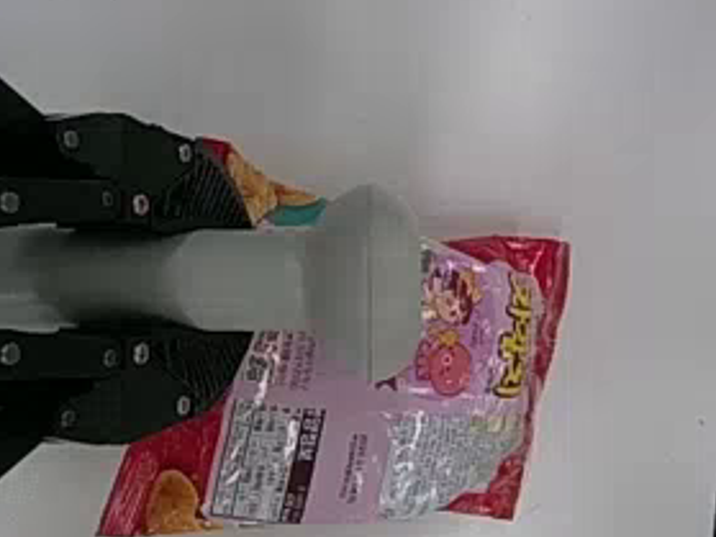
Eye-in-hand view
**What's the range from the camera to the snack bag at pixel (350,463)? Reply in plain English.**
I'd estimate 10.1 in.

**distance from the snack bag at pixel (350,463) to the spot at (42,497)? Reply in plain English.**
5.7 in

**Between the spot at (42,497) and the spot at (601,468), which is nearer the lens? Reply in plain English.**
Pretty sure it's the spot at (42,497).

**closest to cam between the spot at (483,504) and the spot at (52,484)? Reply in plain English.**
The spot at (52,484), by the look of it.

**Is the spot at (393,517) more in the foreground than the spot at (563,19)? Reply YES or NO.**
YES

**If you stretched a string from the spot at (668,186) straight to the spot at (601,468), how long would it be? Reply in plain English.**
Roughly 9.2 in.

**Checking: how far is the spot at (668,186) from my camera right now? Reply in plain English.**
Its depth is about 16.8 in.

